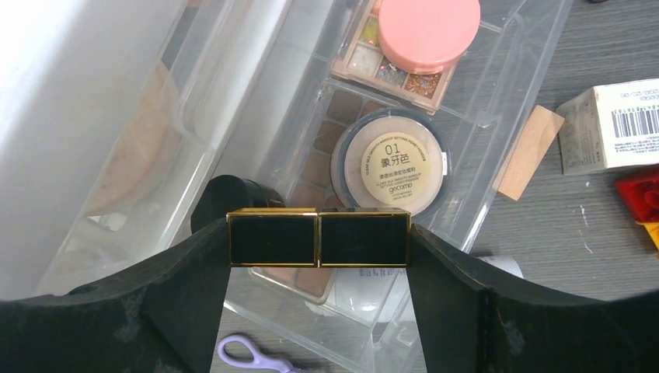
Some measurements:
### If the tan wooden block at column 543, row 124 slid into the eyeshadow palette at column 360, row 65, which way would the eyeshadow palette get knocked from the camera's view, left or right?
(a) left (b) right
a

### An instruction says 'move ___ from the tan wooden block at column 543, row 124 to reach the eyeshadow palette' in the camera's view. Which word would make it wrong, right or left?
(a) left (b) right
b

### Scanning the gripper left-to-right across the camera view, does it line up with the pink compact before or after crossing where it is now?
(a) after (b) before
a

